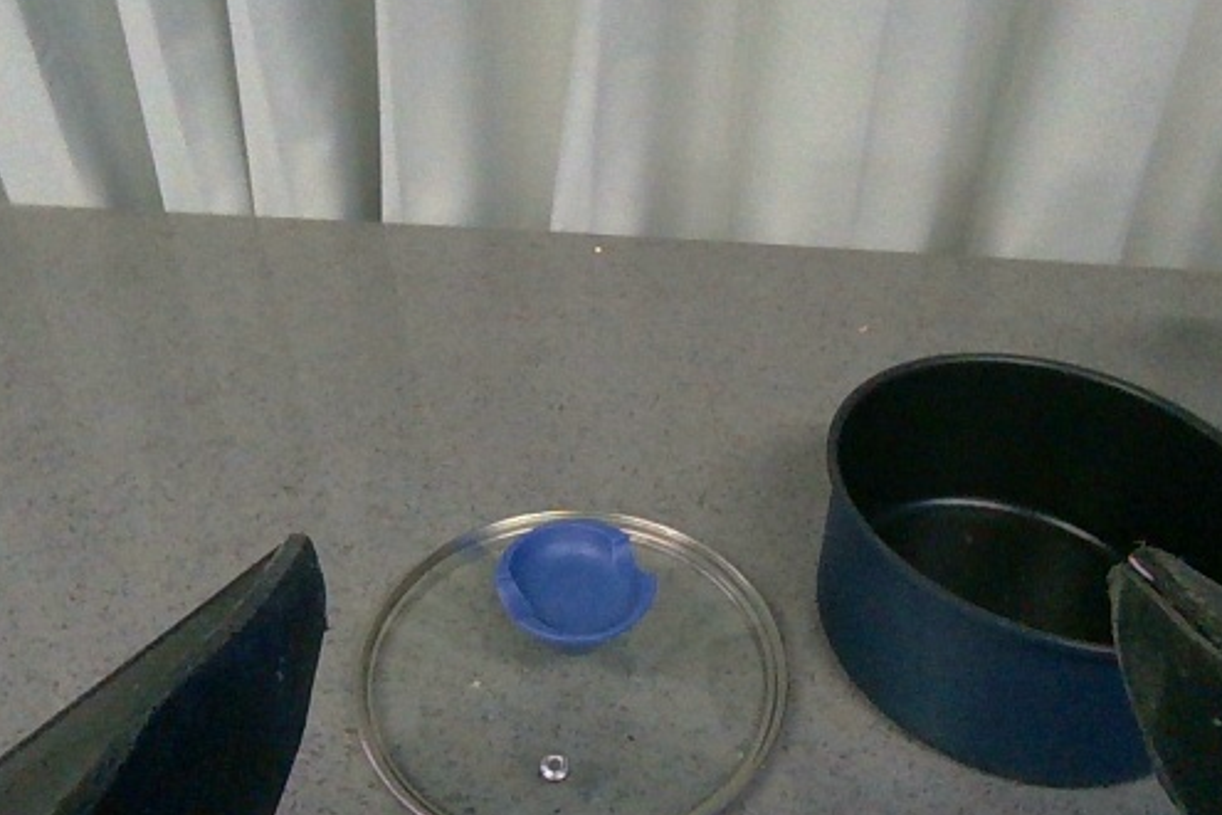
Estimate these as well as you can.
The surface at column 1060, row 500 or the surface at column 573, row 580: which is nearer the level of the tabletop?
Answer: surface at column 1060, row 500
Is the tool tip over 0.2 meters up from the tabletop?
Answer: Yes.
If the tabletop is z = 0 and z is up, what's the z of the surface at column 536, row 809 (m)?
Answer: 0.000
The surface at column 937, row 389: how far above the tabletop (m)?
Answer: 0.072
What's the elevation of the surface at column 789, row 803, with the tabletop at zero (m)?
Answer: 0.000
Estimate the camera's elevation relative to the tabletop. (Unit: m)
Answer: 0.311
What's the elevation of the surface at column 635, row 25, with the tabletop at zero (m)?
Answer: 0.158
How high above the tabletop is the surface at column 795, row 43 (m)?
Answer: 0.149
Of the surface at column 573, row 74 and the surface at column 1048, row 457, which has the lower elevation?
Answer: surface at column 1048, row 457
